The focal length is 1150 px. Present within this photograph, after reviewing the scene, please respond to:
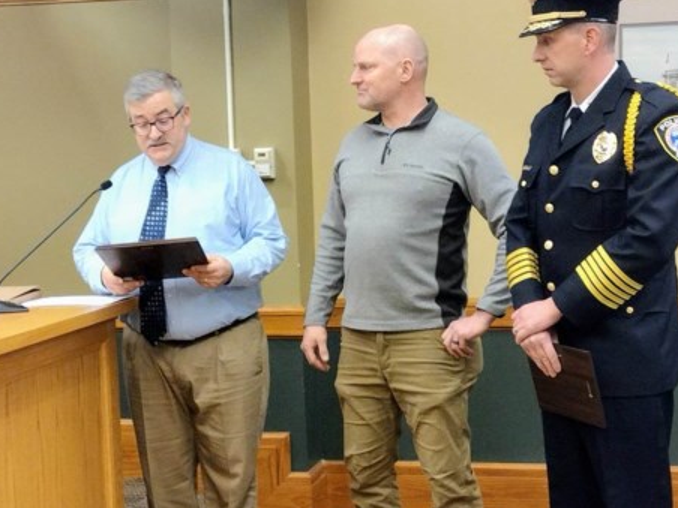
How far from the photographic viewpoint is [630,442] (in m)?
2.51

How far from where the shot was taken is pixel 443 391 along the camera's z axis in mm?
3025

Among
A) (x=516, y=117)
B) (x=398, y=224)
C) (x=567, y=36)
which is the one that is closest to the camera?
(x=567, y=36)

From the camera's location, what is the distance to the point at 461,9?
423cm

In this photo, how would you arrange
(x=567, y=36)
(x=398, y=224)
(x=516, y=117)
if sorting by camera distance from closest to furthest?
(x=567, y=36) → (x=398, y=224) → (x=516, y=117)

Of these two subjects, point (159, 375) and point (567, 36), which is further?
point (159, 375)

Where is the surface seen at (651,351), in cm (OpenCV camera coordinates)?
(68, 21, 250)

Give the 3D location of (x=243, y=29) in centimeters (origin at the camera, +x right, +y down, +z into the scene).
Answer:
(-35, -82, 420)

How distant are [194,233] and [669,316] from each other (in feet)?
4.47

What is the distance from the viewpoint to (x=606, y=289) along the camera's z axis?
8.04ft

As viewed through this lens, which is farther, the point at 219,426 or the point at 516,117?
the point at 516,117

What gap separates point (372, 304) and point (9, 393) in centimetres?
97

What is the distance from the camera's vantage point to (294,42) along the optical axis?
4202mm

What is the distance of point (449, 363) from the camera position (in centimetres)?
304

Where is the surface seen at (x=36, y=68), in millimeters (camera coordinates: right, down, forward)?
(-1202, -739, 4603)

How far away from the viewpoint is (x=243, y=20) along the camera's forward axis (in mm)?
4204

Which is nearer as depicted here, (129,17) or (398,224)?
(398,224)

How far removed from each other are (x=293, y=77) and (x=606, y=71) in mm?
1788

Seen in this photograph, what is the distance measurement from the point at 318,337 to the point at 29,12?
2.17m

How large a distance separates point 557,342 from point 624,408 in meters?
0.22

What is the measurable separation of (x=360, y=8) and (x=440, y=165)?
144 cm

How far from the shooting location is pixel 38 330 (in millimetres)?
2584

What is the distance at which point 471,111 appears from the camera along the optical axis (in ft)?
14.0
